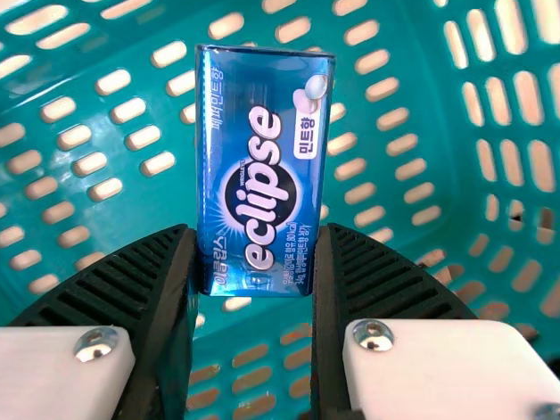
Work out how far the blue box seen at 263,165 is from the spot at 559,240.
[a] 0.03 m [b] 0.09 m [c] 0.05 m [d] 0.16 m
d
Please give distance of the spot at 531,251 from the spot at 349,396.
[a] 0.11 m [b] 0.18 m [c] 0.04 m [d] 0.07 m
b
Work out how far the spot at 127,368 is from the spot at 224,105.
[a] 0.31 m [b] 0.07 m [c] 0.15 m
b
Need depth of the blue box seen at 263,165 from the camera.
[a] 0.33 m [b] 0.18 m [c] 0.10 m [d] 0.06 m
c
Between the spot at 127,368 and the spot at 531,251, how much farther out is the latter?
[a] 0.25 m [b] 0.06 m [c] 0.12 m
c
